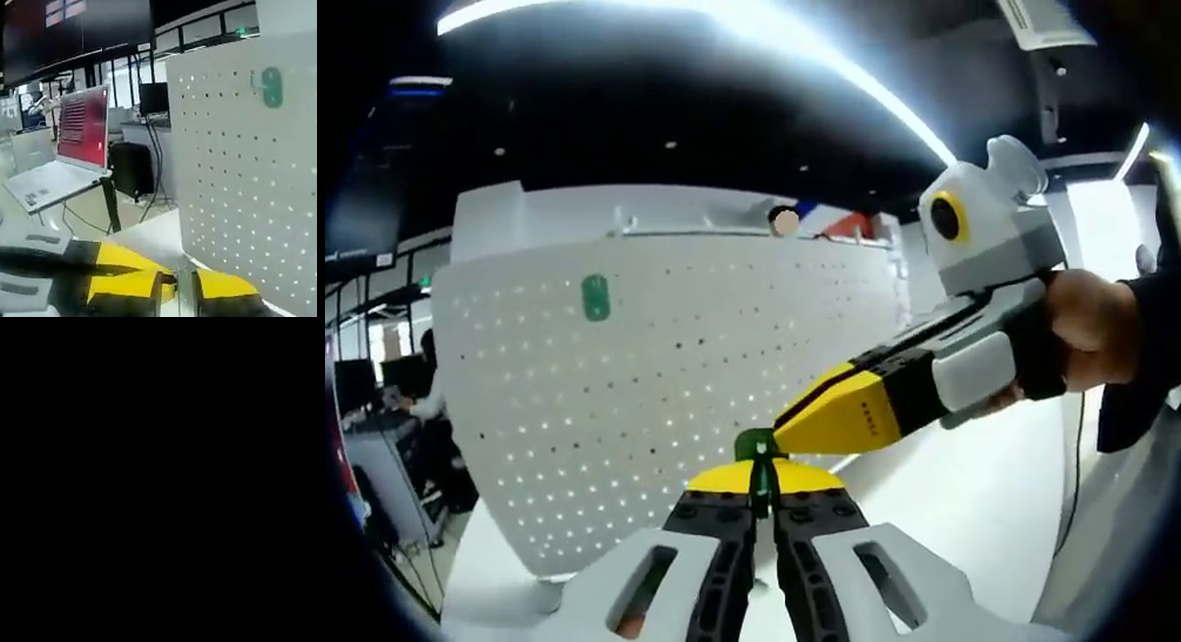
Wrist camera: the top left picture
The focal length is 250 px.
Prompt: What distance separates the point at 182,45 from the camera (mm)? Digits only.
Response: 4355

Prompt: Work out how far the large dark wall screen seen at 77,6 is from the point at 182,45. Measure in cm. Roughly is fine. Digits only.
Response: 423

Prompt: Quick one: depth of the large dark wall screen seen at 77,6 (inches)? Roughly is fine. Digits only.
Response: 22

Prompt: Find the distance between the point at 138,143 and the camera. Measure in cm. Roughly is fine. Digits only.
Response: 280

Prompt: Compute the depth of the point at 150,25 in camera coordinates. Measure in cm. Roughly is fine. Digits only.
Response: 50

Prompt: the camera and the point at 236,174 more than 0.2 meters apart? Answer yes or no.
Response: yes

